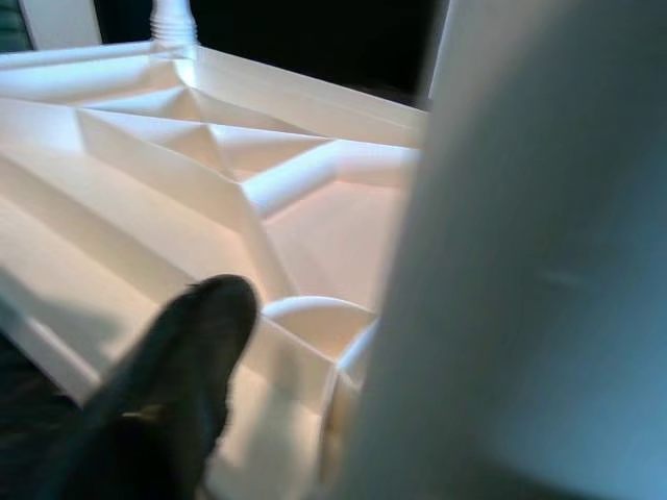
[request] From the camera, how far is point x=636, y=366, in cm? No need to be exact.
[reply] 7 centimeters.
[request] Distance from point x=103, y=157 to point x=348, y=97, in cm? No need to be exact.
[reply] 20 centimeters.
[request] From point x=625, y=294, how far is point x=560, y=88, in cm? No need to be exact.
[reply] 4 centimeters.
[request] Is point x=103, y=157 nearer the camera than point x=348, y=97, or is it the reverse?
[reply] Point x=103, y=157.
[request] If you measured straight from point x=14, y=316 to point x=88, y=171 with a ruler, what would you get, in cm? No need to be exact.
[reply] 13 centimeters.
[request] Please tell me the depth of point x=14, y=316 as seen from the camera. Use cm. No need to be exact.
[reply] 16 centimeters.
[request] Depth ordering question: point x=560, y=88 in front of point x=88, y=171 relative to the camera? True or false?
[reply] True.
